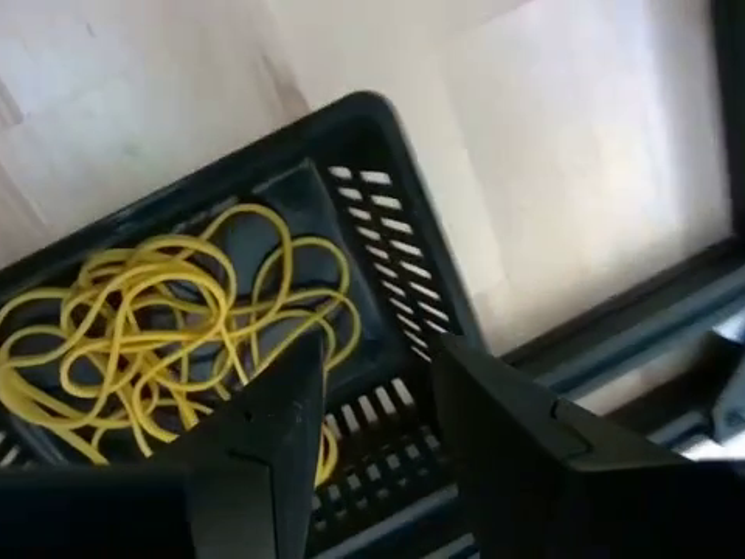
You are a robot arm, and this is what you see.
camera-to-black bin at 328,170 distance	16.0 cm.
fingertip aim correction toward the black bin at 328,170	Left by 1.4 cm, up by 3.1 cm.
